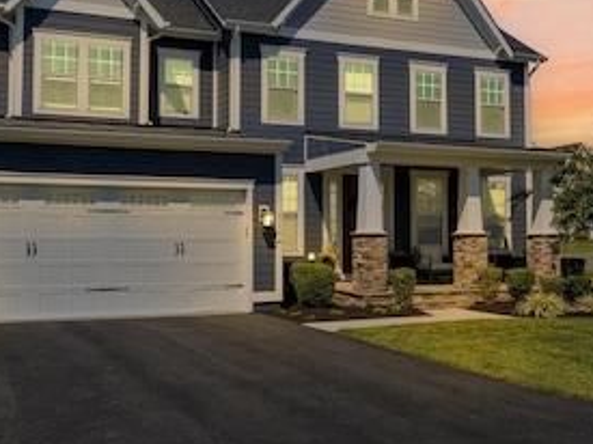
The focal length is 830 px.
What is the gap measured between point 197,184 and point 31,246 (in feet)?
12.2

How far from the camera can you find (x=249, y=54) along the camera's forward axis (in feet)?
70.1

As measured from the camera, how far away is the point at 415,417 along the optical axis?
930 centimetres

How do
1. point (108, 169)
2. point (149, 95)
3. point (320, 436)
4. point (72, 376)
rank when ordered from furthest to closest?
point (149, 95) > point (108, 169) > point (72, 376) > point (320, 436)

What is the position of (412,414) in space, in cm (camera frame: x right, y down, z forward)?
(130, 215, 941)

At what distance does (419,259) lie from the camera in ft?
75.3

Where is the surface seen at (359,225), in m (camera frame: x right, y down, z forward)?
(1.47, 0.07, 19.58)

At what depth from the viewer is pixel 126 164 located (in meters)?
17.8

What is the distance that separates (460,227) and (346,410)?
12.1 metres

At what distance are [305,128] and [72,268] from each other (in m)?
7.55

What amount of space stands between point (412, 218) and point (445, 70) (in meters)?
4.38

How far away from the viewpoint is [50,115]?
64.5 feet

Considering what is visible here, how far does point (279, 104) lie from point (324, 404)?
505 inches

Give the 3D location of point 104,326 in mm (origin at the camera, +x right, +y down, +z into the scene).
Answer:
(-3755, 2036, 16414)

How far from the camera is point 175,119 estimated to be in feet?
70.2

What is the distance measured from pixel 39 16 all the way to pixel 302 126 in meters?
7.08

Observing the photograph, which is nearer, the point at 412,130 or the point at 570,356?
the point at 570,356

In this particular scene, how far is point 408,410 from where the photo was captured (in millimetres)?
9617

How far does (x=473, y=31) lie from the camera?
24145 millimetres

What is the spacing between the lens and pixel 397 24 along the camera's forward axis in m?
23.2

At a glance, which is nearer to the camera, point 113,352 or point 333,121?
point 113,352

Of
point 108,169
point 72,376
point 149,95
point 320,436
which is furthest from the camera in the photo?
point 149,95

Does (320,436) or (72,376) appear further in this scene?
(72,376)
